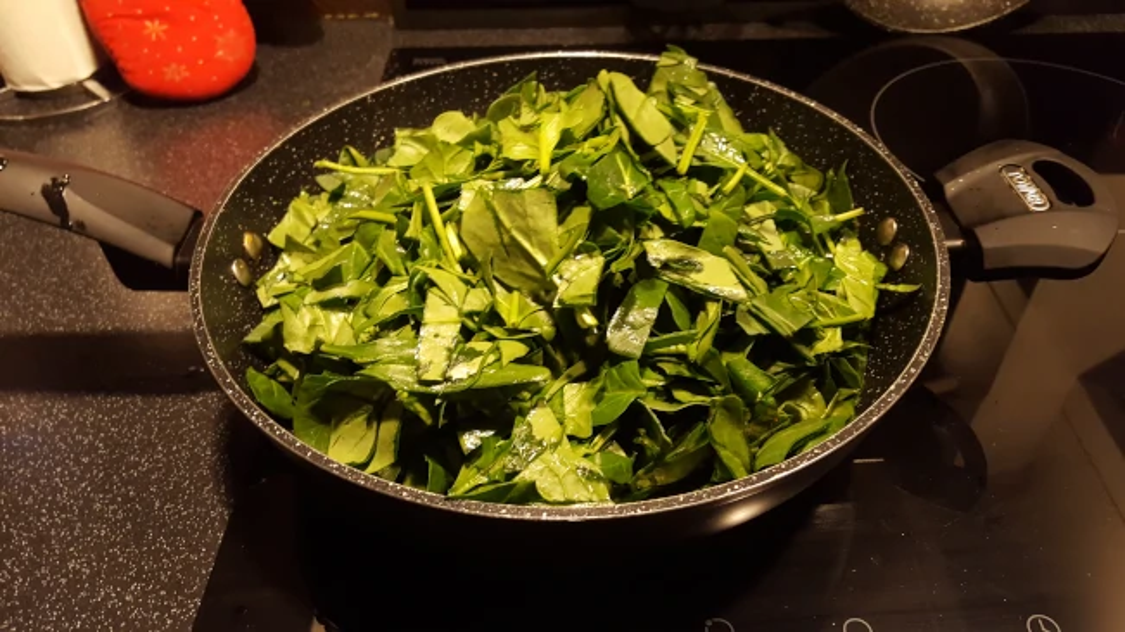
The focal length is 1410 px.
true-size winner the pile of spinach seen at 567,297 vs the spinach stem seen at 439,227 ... The pile of spinach
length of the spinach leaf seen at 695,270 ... 1.7 in
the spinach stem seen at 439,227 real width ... 0.2 in
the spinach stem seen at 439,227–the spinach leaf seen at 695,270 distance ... 4.0 in
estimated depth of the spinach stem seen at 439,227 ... 21.6 in
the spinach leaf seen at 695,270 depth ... 20.5 in
